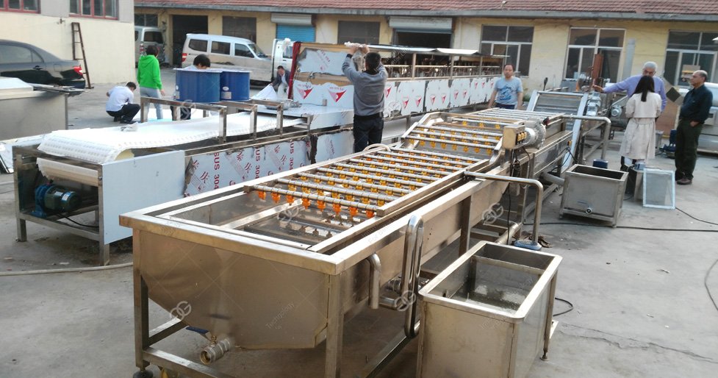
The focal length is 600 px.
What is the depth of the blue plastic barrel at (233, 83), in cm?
577.3
